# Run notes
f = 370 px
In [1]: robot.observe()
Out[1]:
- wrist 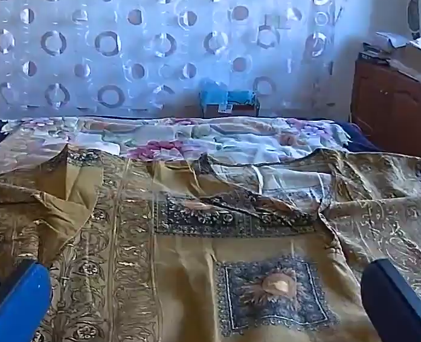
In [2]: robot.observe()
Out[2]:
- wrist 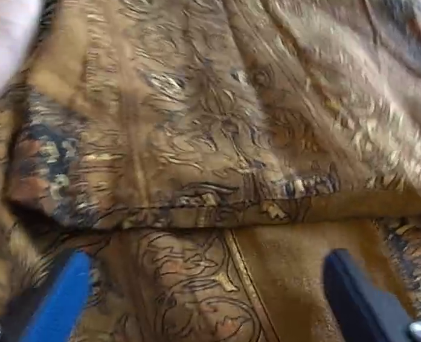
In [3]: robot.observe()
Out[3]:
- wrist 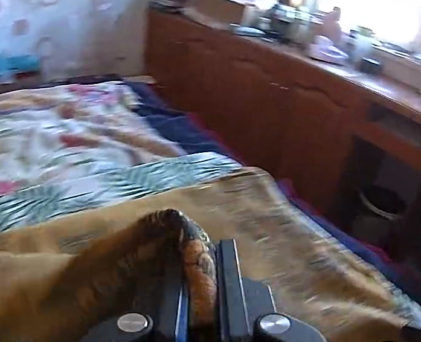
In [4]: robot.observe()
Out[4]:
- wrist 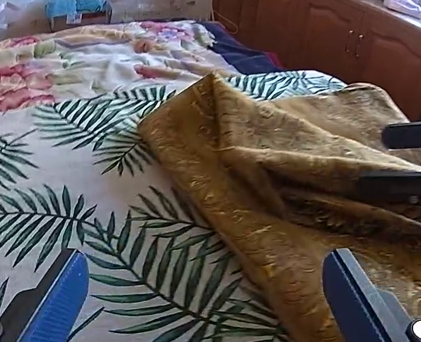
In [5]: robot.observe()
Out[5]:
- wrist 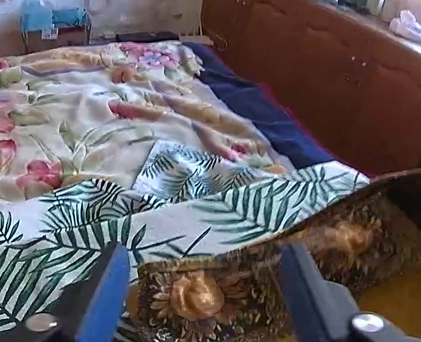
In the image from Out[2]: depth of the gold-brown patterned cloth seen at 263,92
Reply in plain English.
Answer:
The gold-brown patterned cloth seen at 263,92 is at a depth of 0.6 ft.
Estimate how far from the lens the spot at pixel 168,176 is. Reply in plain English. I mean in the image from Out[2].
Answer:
The z-distance from the camera to the spot at pixel 168,176 is 0.5 ft.
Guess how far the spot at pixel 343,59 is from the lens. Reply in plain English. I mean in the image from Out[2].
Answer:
The distance between the lens and the spot at pixel 343,59 is 0.6 ft.
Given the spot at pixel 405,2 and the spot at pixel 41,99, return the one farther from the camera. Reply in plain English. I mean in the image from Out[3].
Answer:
Of the two, the spot at pixel 405,2 and the spot at pixel 41,99, the farther is the spot at pixel 405,2.
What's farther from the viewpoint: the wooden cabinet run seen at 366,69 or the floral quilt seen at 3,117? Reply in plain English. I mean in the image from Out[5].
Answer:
Checking the wooden cabinet run seen at 366,69 against the floral quilt seen at 3,117, the farther from the camera turns out to be the wooden cabinet run.
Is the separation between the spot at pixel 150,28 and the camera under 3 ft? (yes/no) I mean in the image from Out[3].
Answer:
No
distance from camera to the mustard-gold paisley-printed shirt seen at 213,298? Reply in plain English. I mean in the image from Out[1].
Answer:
The camera is separated from the mustard-gold paisley-printed shirt seen at 213,298 by 0.9 ft.
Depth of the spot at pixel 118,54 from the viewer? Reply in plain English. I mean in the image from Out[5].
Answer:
Along the camera's viewing axis, the spot at pixel 118,54 is 3.7 ft out.
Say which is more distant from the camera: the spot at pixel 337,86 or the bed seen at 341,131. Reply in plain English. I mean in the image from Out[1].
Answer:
Of the spot at pixel 337,86 and the bed seen at 341,131, the more distant from the viewpoint is the spot at pixel 337,86.
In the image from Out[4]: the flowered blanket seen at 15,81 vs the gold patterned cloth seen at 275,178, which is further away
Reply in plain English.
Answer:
Of the flowered blanket seen at 15,81 and the gold patterned cloth seen at 275,178, the one with the larger depth is the flowered blanket.
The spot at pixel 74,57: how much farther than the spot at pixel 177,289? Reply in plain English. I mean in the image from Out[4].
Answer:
Compared with the spot at pixel 177,289, the spot at pixel 74,57 is farther from the lens by 2.7 ft.
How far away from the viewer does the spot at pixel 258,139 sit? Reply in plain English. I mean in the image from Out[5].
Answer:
The camera is separated from the spot at pixel 258,139 by 2.9 ft.
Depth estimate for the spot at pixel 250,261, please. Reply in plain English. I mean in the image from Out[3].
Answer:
The depth of the spot at pixel 250,261 is 1.2 ft.
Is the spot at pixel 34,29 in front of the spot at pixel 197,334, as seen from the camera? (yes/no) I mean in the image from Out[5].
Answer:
No
